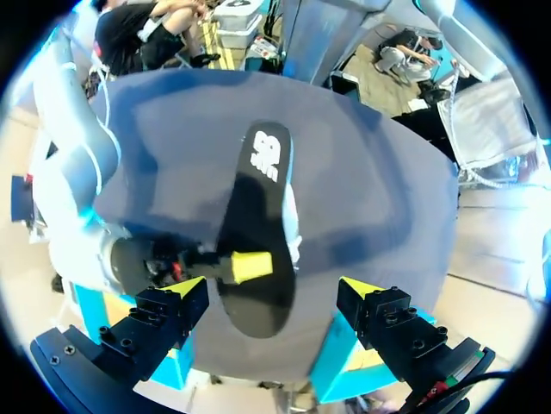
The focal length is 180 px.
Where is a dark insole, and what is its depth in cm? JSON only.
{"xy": [256, 305], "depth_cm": 18.3}
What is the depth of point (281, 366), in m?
0.433
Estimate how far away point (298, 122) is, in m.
0.439
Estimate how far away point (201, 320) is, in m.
0.412
